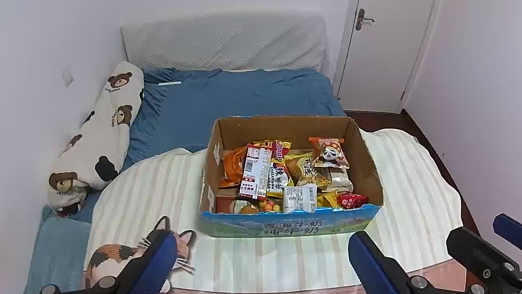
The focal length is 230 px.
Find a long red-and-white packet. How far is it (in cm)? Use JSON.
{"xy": [254, 171], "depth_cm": 50.5}
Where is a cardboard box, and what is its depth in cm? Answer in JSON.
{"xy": [291, 175], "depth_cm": 53.9}
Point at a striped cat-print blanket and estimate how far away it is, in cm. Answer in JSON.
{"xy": [168, 197], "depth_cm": 49.1}
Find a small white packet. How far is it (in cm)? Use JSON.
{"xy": [299, 198], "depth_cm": 45.3}
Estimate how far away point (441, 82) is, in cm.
147.5
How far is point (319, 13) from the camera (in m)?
1.431
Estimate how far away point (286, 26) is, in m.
1.518
